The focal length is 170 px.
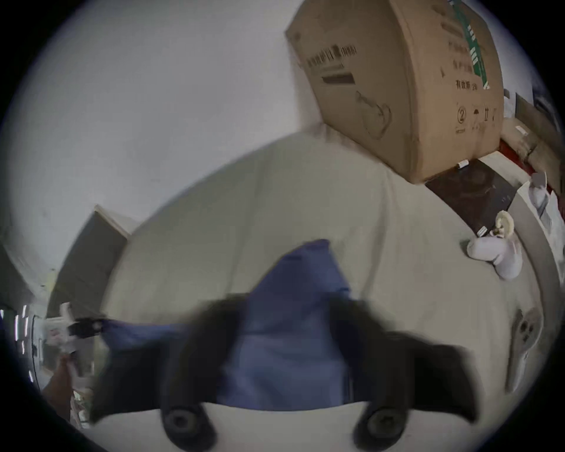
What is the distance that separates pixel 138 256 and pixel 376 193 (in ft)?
2.932

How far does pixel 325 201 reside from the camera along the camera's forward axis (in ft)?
1.072

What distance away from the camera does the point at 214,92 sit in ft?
1.729

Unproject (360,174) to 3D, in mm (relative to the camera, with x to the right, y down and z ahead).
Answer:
(178, -119, 343)

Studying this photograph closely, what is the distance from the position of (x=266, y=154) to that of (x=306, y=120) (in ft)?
0.903

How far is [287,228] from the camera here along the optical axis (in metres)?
0.318

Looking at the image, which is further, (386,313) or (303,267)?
(303,267)

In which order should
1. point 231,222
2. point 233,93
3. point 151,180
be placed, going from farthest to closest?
point 151,180 > point 233,93 > point 231,222

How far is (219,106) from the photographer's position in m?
0.577

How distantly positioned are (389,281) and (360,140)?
0.405 m

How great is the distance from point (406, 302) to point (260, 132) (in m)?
0.797

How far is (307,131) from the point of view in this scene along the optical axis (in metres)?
0.665

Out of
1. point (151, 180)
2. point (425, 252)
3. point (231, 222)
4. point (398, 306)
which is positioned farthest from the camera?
point (151, 180)

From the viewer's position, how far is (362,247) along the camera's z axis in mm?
233

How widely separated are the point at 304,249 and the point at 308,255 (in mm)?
25

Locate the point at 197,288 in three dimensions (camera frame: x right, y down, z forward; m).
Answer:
(-0.177, 0.129, 0.302)

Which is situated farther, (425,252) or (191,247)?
(191,247)

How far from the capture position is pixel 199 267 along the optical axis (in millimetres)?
342

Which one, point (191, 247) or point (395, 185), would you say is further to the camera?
point (191, 247)

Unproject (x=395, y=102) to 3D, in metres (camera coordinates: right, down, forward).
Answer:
(0.203, -0.223, 0.198)

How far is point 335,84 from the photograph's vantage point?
14.19 inches

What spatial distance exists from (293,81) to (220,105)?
1.103ft

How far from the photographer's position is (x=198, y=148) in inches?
27.11
